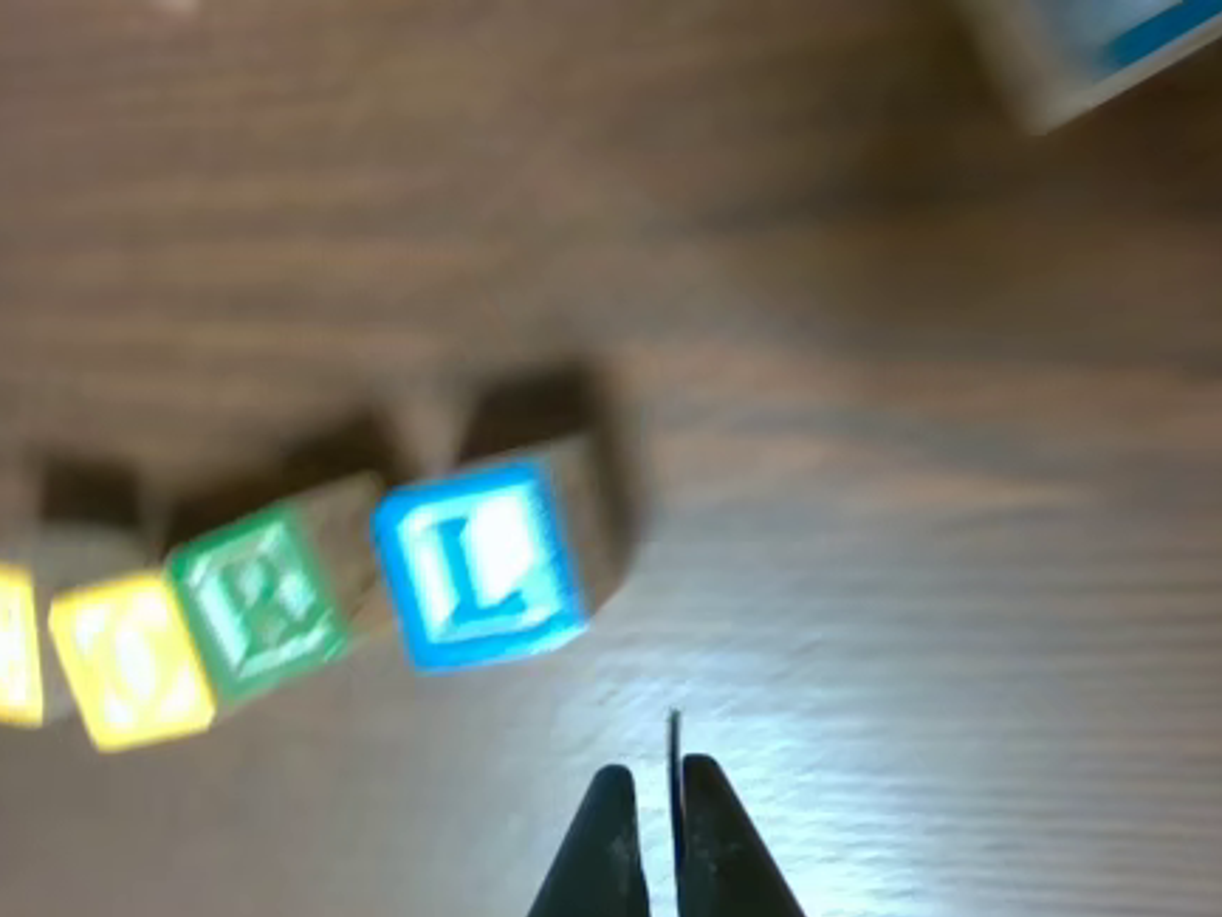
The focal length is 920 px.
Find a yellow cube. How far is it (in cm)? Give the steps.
Pixel: (122, 639)
Endpoints: (102, 586), (160, 739)
Size in the image = sqrt((160 - 102)^2 + (739 - 586)^2) = 164 px
Actual size ≈ 3.1 cm
Distance = focal length * actual size / size in the image = 920 * 3.1 / 164 = 17.4 cm
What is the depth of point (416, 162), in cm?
17.0
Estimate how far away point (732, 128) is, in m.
0.155
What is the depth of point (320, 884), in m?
0.209
